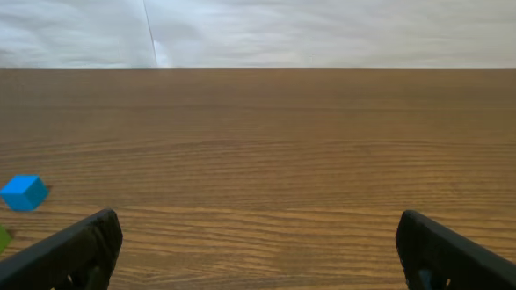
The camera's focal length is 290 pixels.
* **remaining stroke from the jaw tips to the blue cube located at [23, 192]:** 15 cm
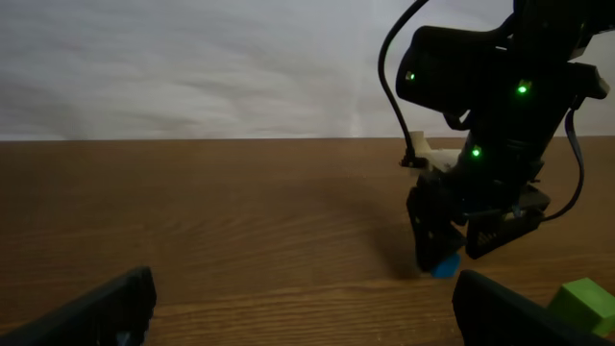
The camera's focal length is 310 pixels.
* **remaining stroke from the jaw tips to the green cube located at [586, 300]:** 10 cm
